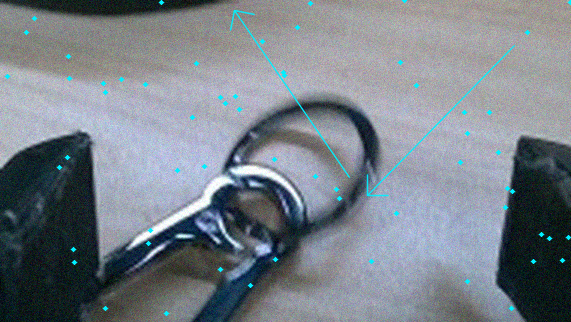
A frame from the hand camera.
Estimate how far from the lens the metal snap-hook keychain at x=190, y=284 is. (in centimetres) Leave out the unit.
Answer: 11.3
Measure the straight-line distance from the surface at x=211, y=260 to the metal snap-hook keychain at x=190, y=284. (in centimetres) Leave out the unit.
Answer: 0.6
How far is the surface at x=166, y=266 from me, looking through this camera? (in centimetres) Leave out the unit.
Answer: 11.4
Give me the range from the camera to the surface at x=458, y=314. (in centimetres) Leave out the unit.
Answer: 11.2
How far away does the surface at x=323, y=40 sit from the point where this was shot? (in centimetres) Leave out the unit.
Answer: 13.9
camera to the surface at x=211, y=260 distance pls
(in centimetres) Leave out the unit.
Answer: 11.5
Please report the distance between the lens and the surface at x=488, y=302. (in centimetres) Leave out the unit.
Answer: 11.4
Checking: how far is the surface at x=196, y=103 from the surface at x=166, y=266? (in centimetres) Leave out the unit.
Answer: 3.4
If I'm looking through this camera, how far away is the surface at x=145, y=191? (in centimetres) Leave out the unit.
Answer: 12.1
